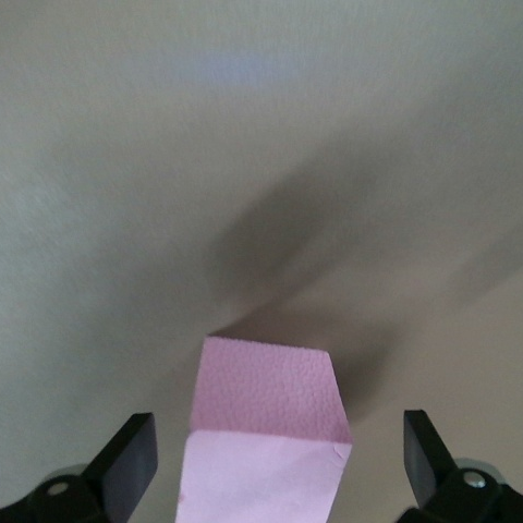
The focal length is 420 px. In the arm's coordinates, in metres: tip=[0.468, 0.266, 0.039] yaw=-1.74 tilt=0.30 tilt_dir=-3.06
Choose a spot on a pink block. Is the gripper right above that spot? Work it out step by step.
Pink block: at (268, 446)
Going straight down, the gripper lands at: (281, 416)
Gap right in the image ≈ -0.004 m
Gap up in the image ≈ 0.007 m (as if seen from straight overhead; perspective puts the point's pixel below the landing spot)
Image right, in the arm's axes = (cos(yaw), sin(yaw)) = (cos(-1.74), sin(-1.74)) = (-0.168, -0.986)
Image up, in the arm's axes = (-sin(yaw), cos(yaw)) = (0.986, -0.168)
Move = gap right × image right + gap up × image up = -0.004 × (-0.168, -0.986) + 0.007 × (0.986, -0.168) = (0.008, 0.003) m
Goal = tip + move = (0.468, 0.266) + (0.008, 0.003) = (0.476, 0.269) m
Distance to move = √(0.008² + 0.003²) = 0.009 m
Lined up (within 0.02 m)? 0.009 < 0.02, so yes
